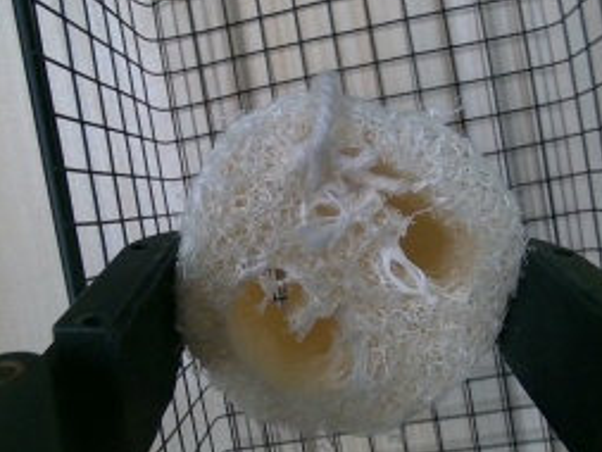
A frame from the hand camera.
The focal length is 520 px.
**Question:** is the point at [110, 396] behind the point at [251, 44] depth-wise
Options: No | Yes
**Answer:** No

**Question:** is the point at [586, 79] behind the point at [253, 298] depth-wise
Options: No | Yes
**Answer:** Yes

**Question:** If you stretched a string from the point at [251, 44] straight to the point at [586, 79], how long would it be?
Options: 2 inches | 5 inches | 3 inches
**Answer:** 5 inches

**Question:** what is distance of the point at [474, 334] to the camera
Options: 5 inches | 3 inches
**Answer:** 3 inches

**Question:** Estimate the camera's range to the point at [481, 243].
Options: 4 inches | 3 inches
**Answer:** 3 inches

